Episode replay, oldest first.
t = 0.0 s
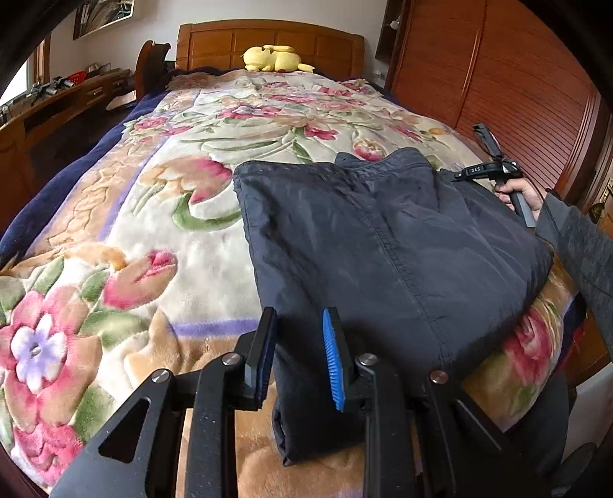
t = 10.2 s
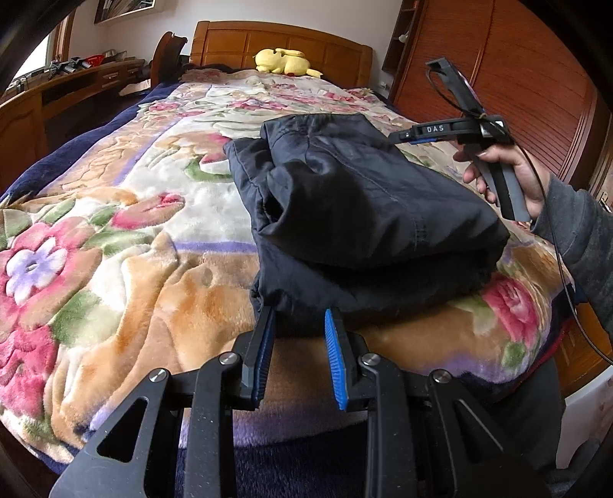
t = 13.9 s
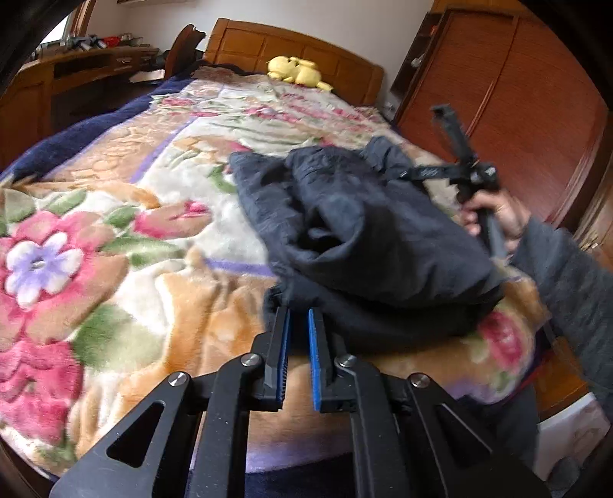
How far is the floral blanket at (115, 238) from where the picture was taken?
160 millimetres

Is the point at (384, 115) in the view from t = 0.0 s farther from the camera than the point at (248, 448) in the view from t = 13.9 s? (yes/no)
Yes

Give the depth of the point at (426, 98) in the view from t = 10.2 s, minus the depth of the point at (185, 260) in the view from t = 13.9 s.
882 millimetres

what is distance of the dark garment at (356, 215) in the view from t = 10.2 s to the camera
124 millimetres

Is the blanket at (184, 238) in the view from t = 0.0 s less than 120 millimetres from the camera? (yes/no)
No

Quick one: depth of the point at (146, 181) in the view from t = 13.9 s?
236 millimetres

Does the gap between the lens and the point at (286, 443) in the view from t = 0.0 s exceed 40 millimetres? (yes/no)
Yes

